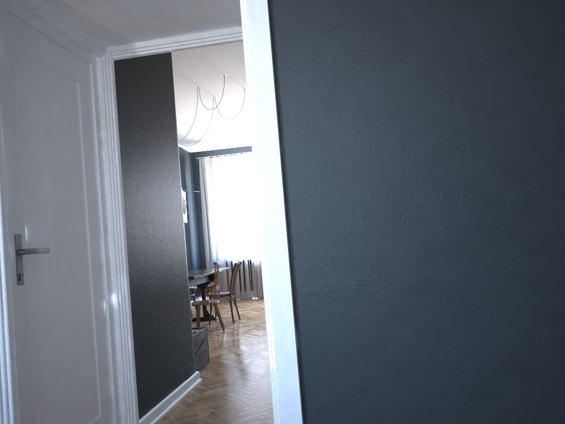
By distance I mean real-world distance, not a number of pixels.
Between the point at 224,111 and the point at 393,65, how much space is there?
227 inches

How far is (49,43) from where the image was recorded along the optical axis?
2372mm

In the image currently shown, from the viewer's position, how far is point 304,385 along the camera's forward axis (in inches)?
64.1

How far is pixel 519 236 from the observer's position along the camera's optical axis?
5.04 ft

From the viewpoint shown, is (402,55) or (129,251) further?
(129,251)

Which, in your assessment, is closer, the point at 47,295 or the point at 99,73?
the point at 47,295

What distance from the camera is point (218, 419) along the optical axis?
2992mm

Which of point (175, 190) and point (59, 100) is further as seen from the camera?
point (175, 190)

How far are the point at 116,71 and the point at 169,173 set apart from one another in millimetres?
920

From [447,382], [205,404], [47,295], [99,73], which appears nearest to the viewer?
[447,382]

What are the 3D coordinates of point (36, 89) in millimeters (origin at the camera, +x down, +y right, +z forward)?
(-597, -1132, 2247)

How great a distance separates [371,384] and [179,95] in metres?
5.35

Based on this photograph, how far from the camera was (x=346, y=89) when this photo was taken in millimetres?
1634

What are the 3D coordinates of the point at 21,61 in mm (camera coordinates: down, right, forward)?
(-700, -1154, 2165)

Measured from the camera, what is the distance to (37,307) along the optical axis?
212cm

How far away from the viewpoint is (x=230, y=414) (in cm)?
306

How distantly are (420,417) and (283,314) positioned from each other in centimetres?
55

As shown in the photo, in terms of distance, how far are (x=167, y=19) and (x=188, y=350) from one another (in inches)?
94.3

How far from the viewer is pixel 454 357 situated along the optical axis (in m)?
1.56

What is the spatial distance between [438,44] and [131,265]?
214cm

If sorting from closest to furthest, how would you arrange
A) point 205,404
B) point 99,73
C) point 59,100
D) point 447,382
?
point 447,382 → point 59,100 → point 99,73 → point 205,404

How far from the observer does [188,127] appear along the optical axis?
26.0 ft

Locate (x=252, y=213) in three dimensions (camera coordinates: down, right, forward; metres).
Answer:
(-0.12, -0.57, 9.29)
